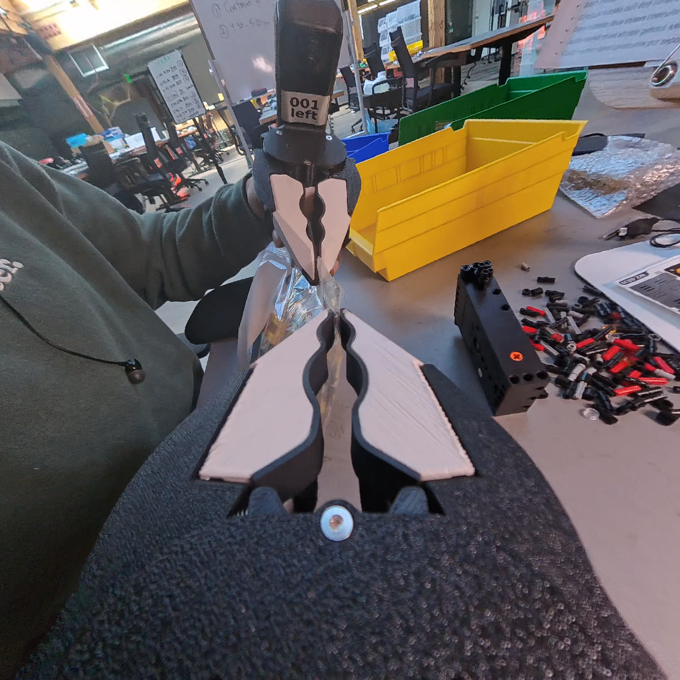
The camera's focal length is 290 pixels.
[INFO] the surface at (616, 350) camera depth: 22.6cm.
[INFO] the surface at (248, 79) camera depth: 191.0cm.
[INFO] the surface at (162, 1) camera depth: 476.1cm.
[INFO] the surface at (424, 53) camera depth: 334.4cm.
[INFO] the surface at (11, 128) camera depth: 446.1cm.
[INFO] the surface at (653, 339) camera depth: 22.8cm.
